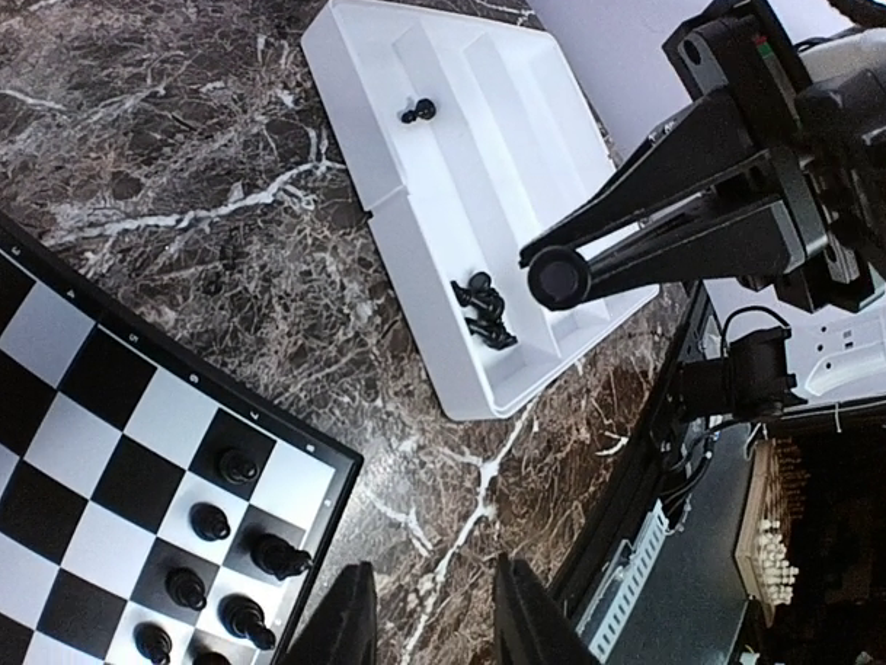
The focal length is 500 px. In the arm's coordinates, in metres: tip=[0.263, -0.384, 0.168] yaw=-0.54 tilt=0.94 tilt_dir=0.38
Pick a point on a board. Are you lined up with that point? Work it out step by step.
Board: at (105, 425)
Where the gripper would land if lowered straight down: (232, 514)
Gap right in the image ≈ -0.057 m
Gap up in the image ≈ 0.035 m
Image right, in the arm's axes = (cos(yaw), sin(yaw)) = (cos(-0.54), sin(-0.54)) = (0.858, -0.514)
Image up, in the arm's axes = (-sin(yaw), cos(yaw)) = (0.514, 0.858)
Move = gap right · image right + gap up · image up = -0.057 · (0.858, -0.514) + 0.035 · (0.514, 0.858) = (-0.031, 0.059) m
New position = tip + move = (0.263, -0.384) + (-0.031, 0.059) = (0.232, -0.325) m
Length of the move = √((-0.031)² + 0.059²) = 0.067 m
Lined up (within 0.02 m)? 0.067 ≥ 0.02, so no
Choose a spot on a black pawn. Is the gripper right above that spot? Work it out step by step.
Black pawn: at (208, 520)
Where the gripper would land if lowered straight down: (232, 514)
Gap right in the image ≈ -0.011 m
Gap up in the image ≈ -0.002 m
Image right, in the arm's axes = (cos(yaw), sin(yaw)) = (cos(-0.54), sin(-0.54)) = (0.858, -0.514)
Image up, in the arm's axes = (-sin(yaw), cos(yaw)) = (0.514, 0.858)
Move = gap right · image right + gap up · image up = -0.011 · (0.858, -0.514) + (-0.002) · (0.514, 0.858) = (-0.010, 0.004) m
New position = tip + move = (0.263, -0.384) + (-0.010, 0.004) = (0.253, -0.380) m
Length of the move = √((-0.010)² + 0.004²) = 0.011 m
Lined up (within 0.02 m)? 0.011 < 0.02, so yes
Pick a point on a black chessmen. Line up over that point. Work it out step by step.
Black chessmen: at (240, 614)
Where the gripper would land if lowered straight down: (232, 514)
Gap right in the image ≈ 0.001 m
Gap up in the image ≈ -0.045 m
Image right, in the arm's axes = (cos(yaw), sin(yaw)) = (cos(-0.54), sin(-0.54)) = (0.858, -0.514)
Image up, in the arm's axes = (-sin(yaw), cos(yaw)) = (0.514, 0.858)
Move = gap right · image right + gap up · image up = 0.001 · (0.858, -0.514) + (-0.045) · (0.514, 0.858) = (-0.022, -0.039) m
New position = tip + move = (0.263, -0.384) + (-0.022, -0.039) = (0.241, -0.423) m
Length of the move = √((-0.022)² + (-0.039)²) = 0.045 m
Already lined up (within 0.02 m)? 0.045 ≥ 0.02, so no
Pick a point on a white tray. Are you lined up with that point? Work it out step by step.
White tray: at (457, 188)
Where the gripper would land if lowered straight down: (232, 514)
Gap right in the image ≈ 0.143 m
Gap up in the image ≈ 0.209 m
Image right, in the arm's axes = (cos(yaw), sin(yaw)) = (cos(-0.54), sin(-0.54)) = (0.858, -0.514)
Image up, in the arm's axes = (-sin(yaw), cos(yaw)) = (0.514, 0.858)
Move = gap right · image right + gap up · image up = 0.143 · (0.858, -0.514) + 0.209 · (0.514, 0.858) = (0.230, 0.106) m
New position = tip + move = (0.263, -0.384) + (0.230, 0.106) = (0.493, -0.278) m
Length of the move = √(0.230² + 0.106²) = 0.253 m
Lined up (within 0.02 m)? 0.253 ≥ 0.02, so no
